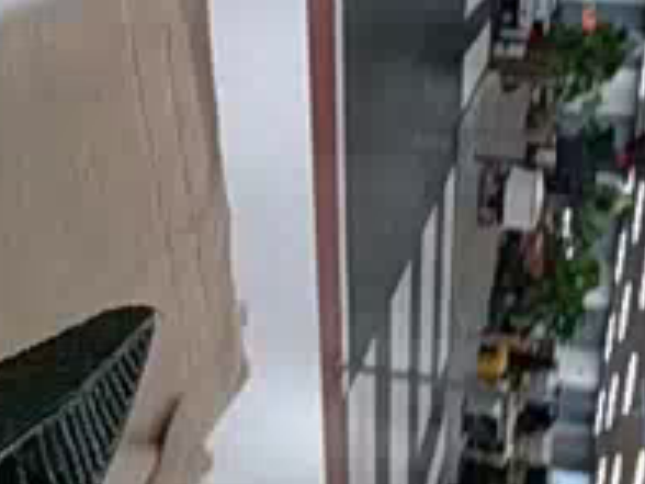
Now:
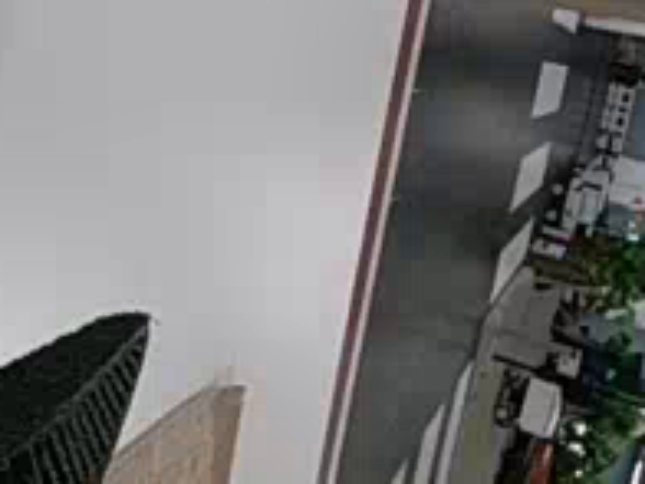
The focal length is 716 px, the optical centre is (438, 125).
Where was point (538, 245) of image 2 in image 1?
[498, 48]
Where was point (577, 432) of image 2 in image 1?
[563, 219]
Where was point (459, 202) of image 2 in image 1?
[412, 8]
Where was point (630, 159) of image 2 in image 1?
out of view
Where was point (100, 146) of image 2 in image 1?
out of view
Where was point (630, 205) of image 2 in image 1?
out of view
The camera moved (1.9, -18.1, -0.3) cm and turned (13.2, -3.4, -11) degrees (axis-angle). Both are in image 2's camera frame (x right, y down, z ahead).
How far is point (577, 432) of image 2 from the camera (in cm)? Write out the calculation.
Match in image 1: (563, 219)
Lens distortion: small
Corrected for the turn = (563, 219) rotated by (-13.2, 3.4, 11) degrees = (578, 425)
Disparity in y = 425 − 432 = -7 px, too small to triangulate
Estimated depth ≈ 1170.9 cm
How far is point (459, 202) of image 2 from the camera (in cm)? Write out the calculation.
Match in image 1: (412, 8)
Lens distortion: small
Corrected for the turn = (412, 8) rotated by (-13.2, 3.4, 11) degrees = (461, 174)
Disparity in y = 174 − 202 = -28 px
Pixels from centre = 174 − 125 = 49 px
Depth = (focal length × move down − pixels from centre × move ahead) ÷ disparity = (716 × (-18.1) − 49 × (-0.3)) ÷ (-28) = (-12959.6 − (-14.7)) ÷ (-28) = -12944.9 ÷ (-28) = 462.3 cm
